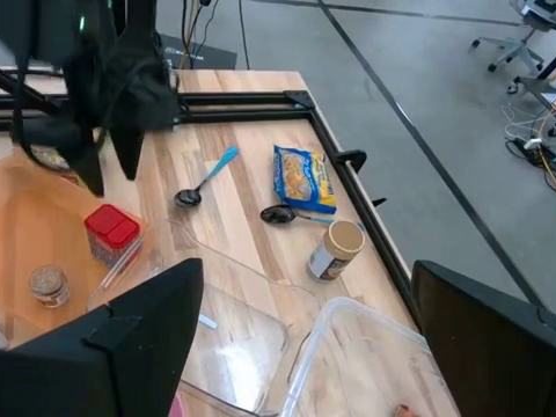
[request] Give me the longest visible dimension of the seasoning jar at 48,282. Answer in meters.
[reply] 0.058
